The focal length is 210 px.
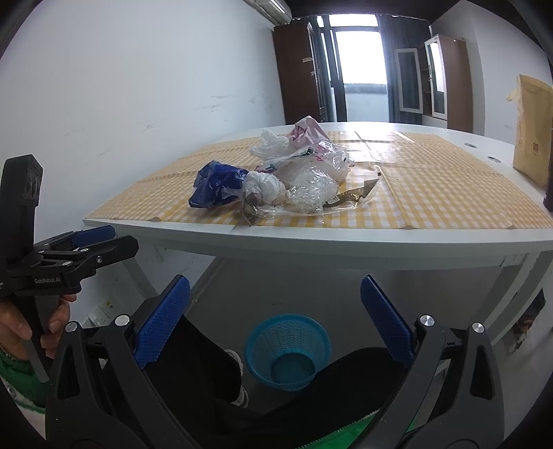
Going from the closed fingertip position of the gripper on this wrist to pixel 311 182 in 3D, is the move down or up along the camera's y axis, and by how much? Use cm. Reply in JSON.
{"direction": "up", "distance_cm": 8.4}

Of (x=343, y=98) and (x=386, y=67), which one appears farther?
(x=343, y=98)

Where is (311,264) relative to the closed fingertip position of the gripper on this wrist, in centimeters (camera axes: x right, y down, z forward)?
(4.5, 2.0, 13.3)

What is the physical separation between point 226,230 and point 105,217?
39.2 centimetres

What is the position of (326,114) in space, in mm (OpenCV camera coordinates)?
(765, -1564, 2832)

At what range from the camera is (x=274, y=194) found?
0.942ft

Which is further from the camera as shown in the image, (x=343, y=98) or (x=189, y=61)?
(x=343, y=98)

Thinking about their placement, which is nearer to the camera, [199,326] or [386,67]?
[199,326]

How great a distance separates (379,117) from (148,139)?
11.881 feet

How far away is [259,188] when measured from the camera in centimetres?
28.5

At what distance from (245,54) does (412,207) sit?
6.211 feet

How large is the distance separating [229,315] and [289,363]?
39.4cm

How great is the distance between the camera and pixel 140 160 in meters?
0.731

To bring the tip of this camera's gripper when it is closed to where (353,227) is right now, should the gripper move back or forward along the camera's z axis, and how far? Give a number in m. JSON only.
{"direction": "forward", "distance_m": 0.114}

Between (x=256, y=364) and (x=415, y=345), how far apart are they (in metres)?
0.702

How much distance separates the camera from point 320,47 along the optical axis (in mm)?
2453

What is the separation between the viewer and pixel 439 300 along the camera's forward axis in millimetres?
769

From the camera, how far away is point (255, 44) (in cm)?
154.9

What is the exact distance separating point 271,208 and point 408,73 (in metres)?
3.499

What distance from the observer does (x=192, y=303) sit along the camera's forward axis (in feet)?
3.428

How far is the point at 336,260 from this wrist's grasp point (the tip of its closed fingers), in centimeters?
13.8

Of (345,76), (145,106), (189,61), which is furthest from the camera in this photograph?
(345,76)

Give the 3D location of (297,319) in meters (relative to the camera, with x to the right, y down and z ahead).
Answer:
(0.076, 0.341, 0.661)

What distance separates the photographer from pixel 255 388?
625mm

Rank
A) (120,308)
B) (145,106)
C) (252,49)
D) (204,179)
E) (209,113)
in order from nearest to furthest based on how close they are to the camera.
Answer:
(204,179) → (120,308) → (145,106) → (209,113) → (252,49)

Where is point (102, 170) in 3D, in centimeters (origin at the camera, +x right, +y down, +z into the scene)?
(-62.5, -17.6, 56.6)

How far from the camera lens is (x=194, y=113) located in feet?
3.284
